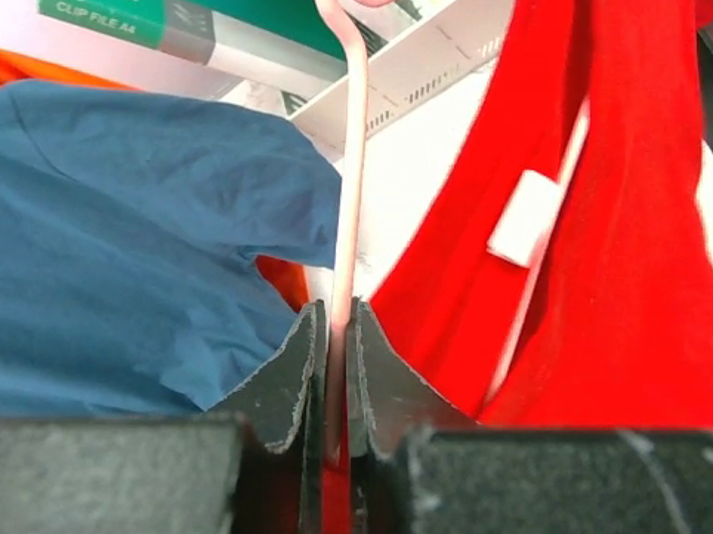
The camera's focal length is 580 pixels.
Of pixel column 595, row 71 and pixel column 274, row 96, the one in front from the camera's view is pixel column 595, row 71.
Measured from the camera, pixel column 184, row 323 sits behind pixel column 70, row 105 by 185 millimetres.
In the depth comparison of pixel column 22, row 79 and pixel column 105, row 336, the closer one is pixel column 22, row 79.
